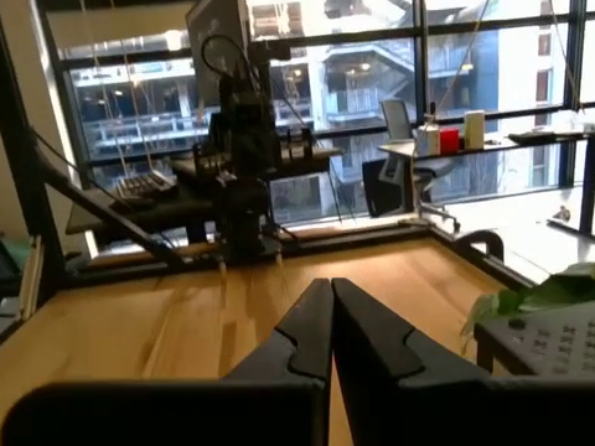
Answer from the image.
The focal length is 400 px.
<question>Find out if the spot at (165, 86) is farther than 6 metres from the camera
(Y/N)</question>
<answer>N.</answer>
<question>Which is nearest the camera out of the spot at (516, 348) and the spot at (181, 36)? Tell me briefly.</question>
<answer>That's the spot at (516, 348).</answer>
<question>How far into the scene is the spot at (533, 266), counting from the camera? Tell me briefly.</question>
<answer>It's about 2.65 metres away.</answer>
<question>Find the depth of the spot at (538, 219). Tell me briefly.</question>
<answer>Close to 3.48 metres.</answer>
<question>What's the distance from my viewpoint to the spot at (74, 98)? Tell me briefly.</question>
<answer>Roughly 3.40 metres from the viewpoint.</answer>
